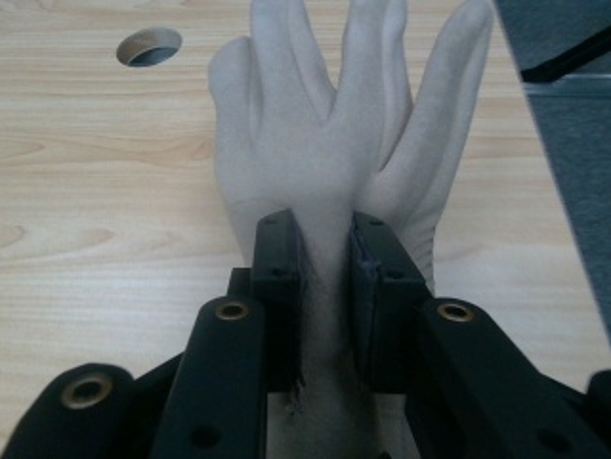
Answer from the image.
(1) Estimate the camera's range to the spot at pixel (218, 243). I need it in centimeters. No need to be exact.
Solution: I'd say 20 centimeters.
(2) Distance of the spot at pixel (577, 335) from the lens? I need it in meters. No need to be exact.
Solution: 0.18 meters, roughly.
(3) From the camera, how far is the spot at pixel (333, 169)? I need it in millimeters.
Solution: The spot at pixel (333, 169) sits about 118 millimeters away.
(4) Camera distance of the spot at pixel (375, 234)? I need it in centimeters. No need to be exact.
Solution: The camera is 10 centimeters from the spot at pixel (375, 234).
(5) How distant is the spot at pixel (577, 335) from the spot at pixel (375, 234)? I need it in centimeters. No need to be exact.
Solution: About 13 centimeters.
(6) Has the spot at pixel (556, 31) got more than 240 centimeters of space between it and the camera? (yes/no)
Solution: No.
